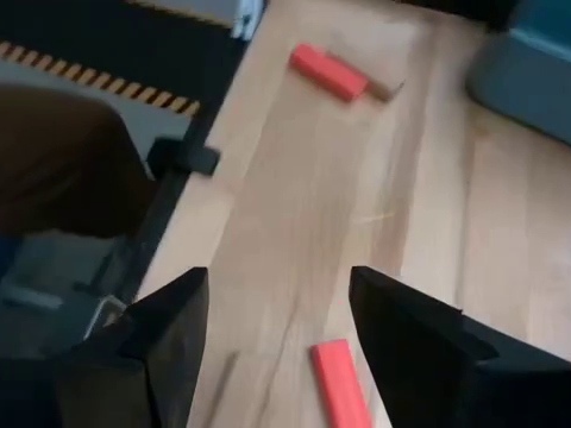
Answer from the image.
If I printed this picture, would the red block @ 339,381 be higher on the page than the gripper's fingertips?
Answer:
no
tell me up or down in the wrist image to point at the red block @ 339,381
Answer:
down
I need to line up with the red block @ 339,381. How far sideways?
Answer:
right 5.2 cm
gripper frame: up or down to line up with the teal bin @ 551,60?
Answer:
up
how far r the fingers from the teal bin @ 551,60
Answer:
31.3 cm
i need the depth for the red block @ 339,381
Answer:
24.8 cm
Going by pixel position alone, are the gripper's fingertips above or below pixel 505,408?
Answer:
above
